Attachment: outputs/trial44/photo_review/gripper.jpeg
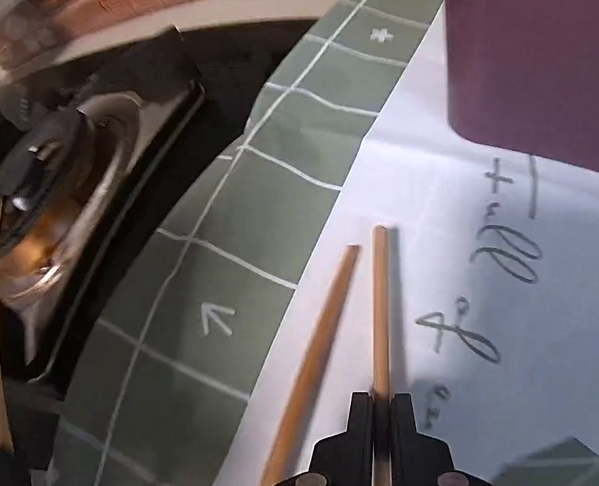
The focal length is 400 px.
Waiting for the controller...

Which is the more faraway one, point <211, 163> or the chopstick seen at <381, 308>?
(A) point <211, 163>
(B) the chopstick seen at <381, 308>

(A)

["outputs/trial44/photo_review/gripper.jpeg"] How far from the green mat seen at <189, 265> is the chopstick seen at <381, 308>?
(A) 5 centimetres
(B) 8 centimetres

(B)

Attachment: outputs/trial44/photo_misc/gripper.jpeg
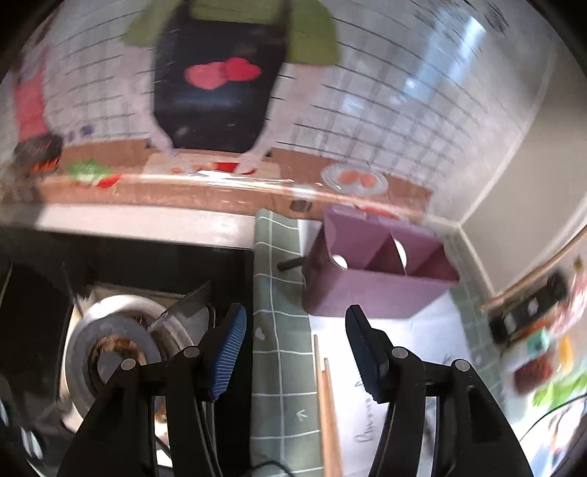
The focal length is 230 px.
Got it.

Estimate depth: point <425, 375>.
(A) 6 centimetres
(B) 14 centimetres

(A)

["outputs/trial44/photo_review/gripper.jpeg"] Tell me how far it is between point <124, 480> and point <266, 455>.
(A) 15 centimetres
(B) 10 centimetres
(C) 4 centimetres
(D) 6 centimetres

(D)

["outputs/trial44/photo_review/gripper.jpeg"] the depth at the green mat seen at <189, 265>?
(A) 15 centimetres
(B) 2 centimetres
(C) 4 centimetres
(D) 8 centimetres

(A)

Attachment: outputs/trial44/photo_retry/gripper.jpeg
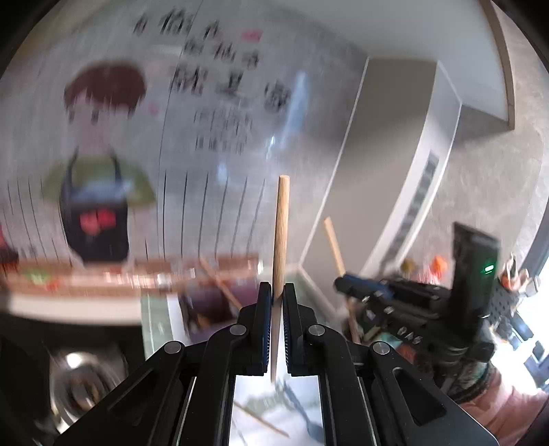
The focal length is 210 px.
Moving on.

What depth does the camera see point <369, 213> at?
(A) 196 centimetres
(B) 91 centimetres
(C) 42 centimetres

(C)

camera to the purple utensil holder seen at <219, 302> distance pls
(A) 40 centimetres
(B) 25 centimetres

(A)

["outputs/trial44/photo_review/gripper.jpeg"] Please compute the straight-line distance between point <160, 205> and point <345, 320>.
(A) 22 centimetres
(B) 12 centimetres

(B)

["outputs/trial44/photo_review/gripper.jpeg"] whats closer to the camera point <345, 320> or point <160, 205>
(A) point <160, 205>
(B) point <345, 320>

(B)

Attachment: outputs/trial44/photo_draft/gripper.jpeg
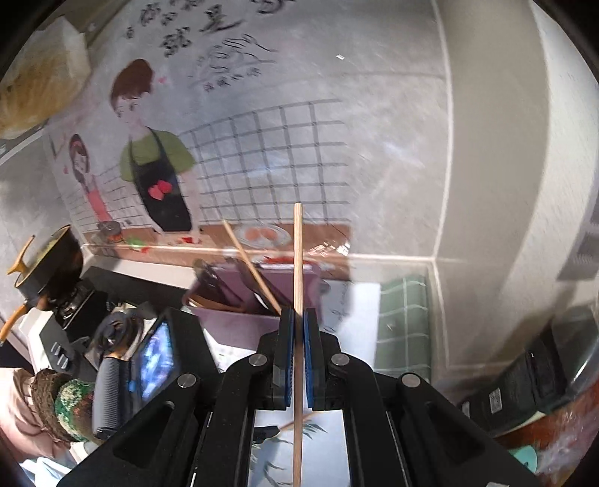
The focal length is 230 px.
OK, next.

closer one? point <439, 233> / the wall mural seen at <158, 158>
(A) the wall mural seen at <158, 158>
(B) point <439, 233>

(B)

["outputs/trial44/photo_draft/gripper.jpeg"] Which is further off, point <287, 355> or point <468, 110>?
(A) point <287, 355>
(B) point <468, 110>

(B)

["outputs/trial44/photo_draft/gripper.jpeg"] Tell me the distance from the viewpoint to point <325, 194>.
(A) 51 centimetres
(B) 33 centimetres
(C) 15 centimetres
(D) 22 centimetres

(B)

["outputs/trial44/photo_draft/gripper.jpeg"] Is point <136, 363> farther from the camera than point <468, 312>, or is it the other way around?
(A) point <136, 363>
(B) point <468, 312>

(B)

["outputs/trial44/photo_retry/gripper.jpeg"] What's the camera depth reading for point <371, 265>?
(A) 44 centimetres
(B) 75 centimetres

(A)

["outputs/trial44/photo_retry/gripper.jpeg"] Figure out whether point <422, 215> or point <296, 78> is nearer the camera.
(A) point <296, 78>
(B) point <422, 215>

(A)

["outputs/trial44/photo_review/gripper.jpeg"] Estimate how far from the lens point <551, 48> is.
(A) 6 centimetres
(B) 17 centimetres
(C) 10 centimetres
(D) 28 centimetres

(C)

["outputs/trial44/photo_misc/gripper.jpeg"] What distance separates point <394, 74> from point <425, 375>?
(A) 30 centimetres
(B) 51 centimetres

(A)

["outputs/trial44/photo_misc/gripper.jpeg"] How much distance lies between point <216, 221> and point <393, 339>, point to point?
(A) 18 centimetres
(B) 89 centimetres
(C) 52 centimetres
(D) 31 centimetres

(D)

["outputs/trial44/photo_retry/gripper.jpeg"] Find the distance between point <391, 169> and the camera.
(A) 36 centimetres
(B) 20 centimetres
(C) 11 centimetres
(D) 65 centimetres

(A)

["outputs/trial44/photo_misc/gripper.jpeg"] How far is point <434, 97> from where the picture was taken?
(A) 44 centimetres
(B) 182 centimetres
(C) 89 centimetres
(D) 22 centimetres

(D)

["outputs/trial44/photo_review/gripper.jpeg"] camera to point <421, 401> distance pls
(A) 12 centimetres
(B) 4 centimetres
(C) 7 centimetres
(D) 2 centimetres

(A)

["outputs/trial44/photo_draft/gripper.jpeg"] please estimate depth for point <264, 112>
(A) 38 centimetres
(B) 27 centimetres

(B)

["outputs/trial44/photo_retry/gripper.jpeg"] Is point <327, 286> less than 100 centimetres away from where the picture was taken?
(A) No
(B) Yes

(B)

